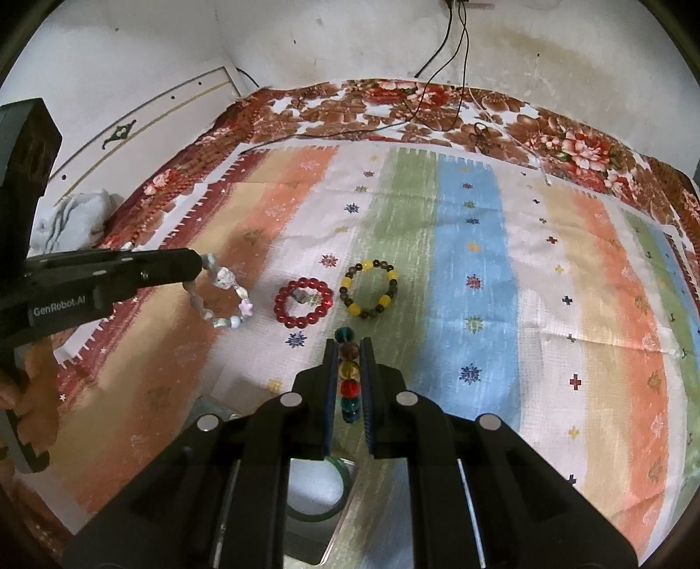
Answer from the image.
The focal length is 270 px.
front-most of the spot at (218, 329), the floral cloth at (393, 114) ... the spot at (218, 329)
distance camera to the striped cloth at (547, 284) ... 294 mm
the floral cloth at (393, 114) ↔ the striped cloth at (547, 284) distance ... 619 mm
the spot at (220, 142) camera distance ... 675 mm
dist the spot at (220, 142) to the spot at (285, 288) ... 645 mm
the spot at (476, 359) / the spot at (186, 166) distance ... 810 mm
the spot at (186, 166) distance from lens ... 608 mm
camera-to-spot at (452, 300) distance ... 299 mm
